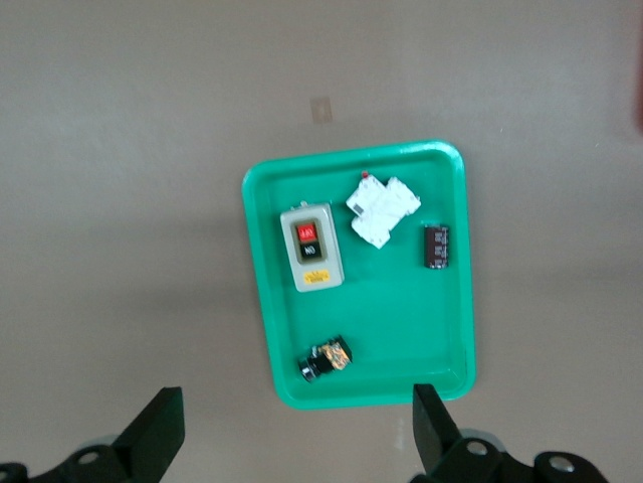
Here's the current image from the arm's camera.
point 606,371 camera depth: 504 millimetres
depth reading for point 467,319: 476 millimetres
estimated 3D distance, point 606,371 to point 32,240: 793 millimetres
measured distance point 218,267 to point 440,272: 290 millimetres
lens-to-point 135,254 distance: 527 millimetres
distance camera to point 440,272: 494 millimetres
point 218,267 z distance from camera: 521 millimetres
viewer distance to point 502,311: 499 millimetres
